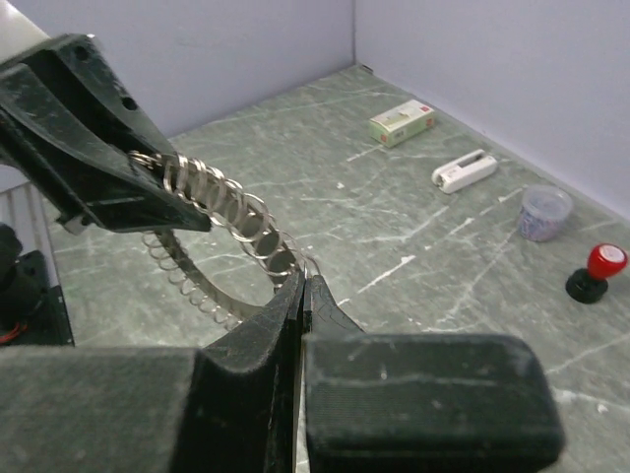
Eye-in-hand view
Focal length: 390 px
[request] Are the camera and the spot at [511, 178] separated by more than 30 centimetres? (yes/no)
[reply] yes
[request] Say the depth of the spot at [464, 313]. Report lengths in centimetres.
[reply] 47.2
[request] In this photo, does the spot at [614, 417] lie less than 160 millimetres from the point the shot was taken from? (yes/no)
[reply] no
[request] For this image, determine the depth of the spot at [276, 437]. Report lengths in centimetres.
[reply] 6.5
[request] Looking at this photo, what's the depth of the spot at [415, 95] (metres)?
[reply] 0.820
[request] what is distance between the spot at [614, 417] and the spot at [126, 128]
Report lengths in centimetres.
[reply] 50.1
